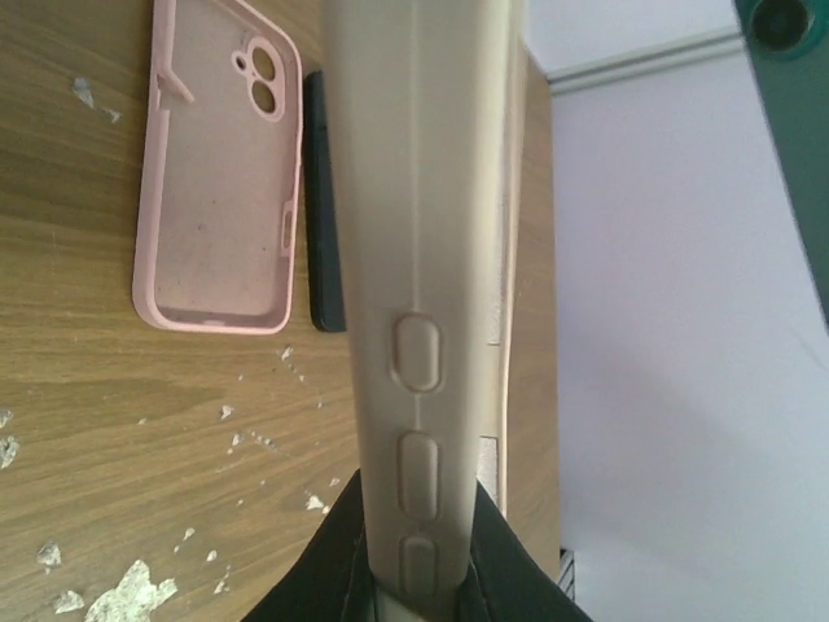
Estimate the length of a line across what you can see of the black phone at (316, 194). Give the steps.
True size ~ 13.9 cm
Edge pixels: (306, 78), (329, 331)
Apparent size = sqrt((329 - 306)**2 + (331 - 78)**2) = 254 px
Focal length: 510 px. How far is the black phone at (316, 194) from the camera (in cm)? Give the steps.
Distance = focal length * true size / apparent size = 510 * 13.9 / 254 = 27.9 cm
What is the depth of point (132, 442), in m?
0.193
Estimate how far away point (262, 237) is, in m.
0.248
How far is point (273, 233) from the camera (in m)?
0.255
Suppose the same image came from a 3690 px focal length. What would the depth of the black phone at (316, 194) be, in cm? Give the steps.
Distance = focal length * true size / apparent size = 3690 * 13.9 / 254 = 201.9 cm
